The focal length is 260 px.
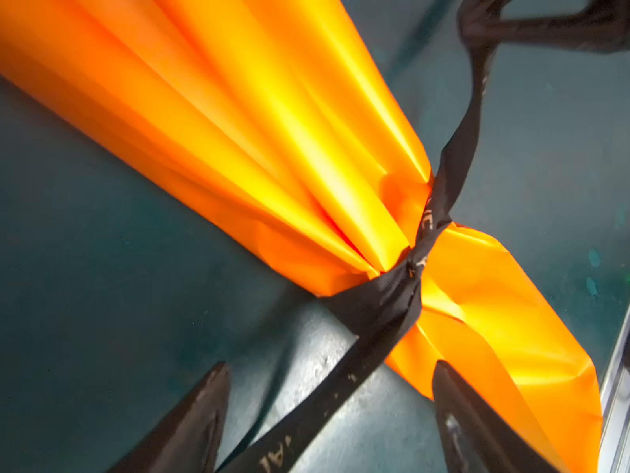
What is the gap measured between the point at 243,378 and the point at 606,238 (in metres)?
0.37

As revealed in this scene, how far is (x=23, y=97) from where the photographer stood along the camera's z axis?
126mm

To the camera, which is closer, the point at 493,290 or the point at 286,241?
the point at 286,241

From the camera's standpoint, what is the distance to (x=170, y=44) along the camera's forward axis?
0.308 feet

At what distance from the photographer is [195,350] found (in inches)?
5.35

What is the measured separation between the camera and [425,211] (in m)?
0.12

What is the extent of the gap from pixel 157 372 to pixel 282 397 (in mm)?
62

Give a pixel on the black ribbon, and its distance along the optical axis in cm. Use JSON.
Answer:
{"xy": [386, 303], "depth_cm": 11.4}

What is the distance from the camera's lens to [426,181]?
0.427 ft

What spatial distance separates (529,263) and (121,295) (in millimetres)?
290

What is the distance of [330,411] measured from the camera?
3.47 inches

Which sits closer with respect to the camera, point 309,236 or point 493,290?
point 309,236

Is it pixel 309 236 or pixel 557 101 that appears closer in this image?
pixel 309 236

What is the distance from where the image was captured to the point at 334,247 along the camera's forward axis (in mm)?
111

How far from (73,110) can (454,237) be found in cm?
19.8

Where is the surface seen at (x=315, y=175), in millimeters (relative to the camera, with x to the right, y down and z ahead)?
(0, -22, 104)

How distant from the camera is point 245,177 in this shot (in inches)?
3.99

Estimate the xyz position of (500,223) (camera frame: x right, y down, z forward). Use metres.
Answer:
(0.157, -0.011, 0.214)
